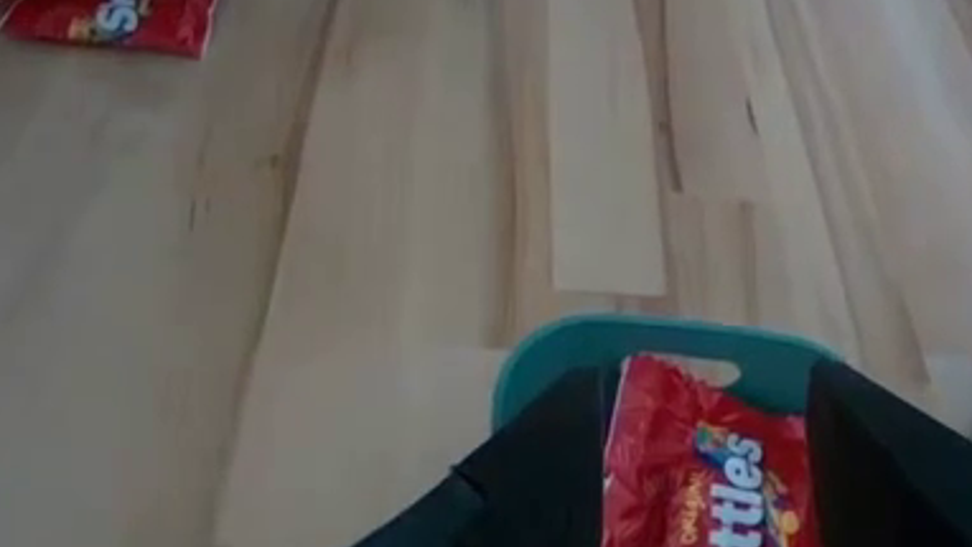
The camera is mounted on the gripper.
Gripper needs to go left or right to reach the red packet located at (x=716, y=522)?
right
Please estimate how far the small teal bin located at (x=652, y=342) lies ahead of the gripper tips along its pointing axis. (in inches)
roughly 4 in
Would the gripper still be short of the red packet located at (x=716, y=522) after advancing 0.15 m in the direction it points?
nope
